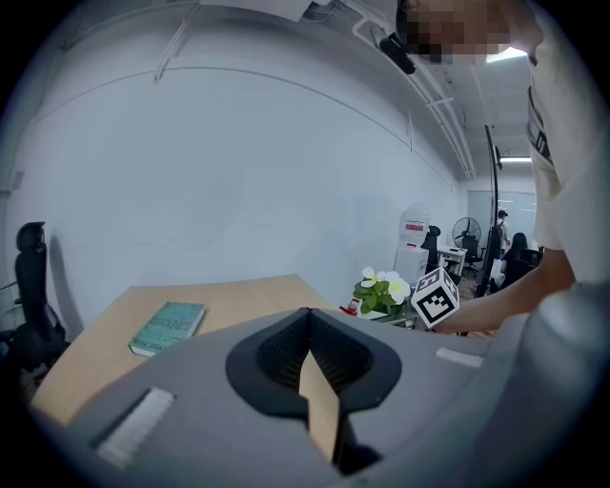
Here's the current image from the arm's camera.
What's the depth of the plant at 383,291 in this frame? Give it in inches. 9.6 in.
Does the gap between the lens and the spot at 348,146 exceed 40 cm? Yes.
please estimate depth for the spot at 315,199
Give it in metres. 0.924 m.
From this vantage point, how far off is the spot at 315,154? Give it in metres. 0.876 m.
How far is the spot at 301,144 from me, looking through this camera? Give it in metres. 0.821 m.
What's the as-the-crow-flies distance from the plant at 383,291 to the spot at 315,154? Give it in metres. 0.933 m.
